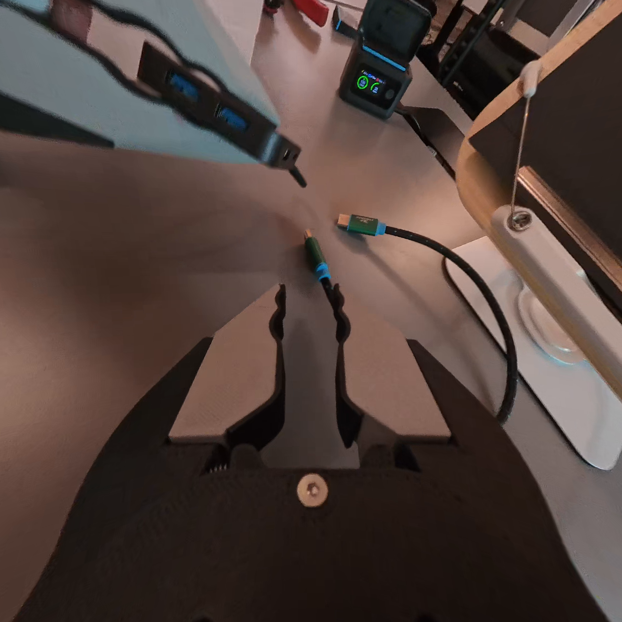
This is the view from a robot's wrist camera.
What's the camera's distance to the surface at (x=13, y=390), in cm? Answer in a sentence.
The depth is 12.0 cm.
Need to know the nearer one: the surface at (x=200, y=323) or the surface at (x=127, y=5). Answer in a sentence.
It looks like the surface at (x=127, y=5) is nearer.
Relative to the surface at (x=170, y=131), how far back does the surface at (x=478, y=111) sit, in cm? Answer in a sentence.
Depth difference is 154.4 cm.
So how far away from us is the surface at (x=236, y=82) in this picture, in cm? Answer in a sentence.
It's roughly 10.8 cm from the lens.
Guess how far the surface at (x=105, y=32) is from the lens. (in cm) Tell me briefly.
Maybe 21.4 cm.
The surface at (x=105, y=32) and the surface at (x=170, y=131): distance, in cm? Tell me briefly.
Best guess: 21.2 cm.
